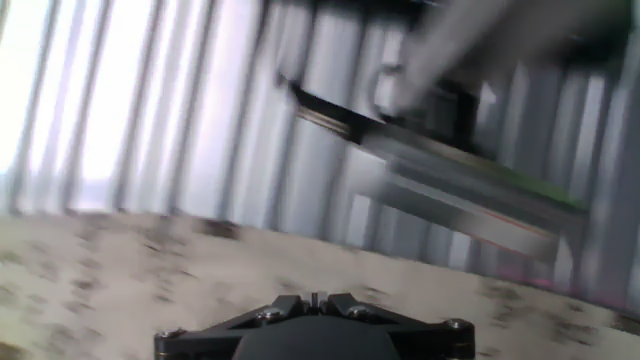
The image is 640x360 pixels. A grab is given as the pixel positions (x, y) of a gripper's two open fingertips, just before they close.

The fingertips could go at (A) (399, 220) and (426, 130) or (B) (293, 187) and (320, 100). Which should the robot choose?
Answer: A

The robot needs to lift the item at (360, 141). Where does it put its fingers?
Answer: [[387, 221], [428, 126]]

